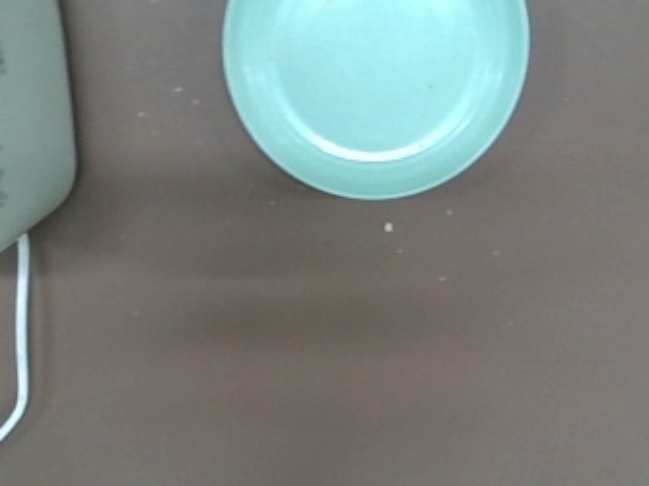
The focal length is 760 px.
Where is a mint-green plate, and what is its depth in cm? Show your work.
Position in the image: (377, 32)
Endpoints: (224, 41), (529, 41)
Size in the image = 529 − 224 = 305 px
Real size ≈ 20.0 cm
Distance from the camera = focal length × real size / size in the image = 760 × 20.0 / 305 = 49.8 cm
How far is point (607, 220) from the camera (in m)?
0.557
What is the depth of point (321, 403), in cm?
60.4
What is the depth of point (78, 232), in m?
0.554
